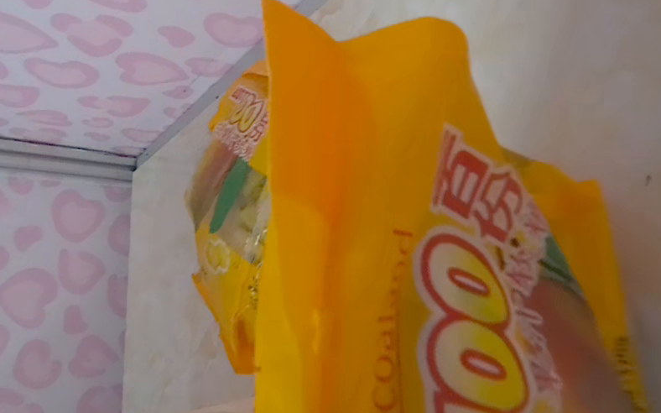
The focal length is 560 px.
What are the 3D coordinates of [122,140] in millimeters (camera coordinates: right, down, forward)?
(-291, -87, 764)

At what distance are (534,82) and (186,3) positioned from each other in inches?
12.38

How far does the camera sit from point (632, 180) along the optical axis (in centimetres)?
21.6

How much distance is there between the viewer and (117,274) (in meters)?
0.820

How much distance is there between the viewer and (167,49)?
20.76 inches

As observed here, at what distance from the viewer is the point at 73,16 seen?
0.467 meters

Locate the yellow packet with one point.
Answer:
[462, 312]

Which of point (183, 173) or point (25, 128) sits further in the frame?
point (25, 128)

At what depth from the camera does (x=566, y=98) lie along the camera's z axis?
23.9cm

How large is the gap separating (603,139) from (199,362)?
0.412 metres

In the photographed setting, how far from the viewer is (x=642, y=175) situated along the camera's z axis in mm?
213

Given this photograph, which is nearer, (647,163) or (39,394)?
(647,163)

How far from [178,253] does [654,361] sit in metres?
0.479

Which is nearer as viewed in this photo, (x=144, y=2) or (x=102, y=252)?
(x=144, y=2)

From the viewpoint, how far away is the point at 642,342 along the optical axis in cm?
21.1

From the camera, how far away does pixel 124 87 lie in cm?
60.2

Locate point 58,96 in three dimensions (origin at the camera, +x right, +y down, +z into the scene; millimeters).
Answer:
(-309, -118, 614)

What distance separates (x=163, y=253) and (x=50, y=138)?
0.259 metres
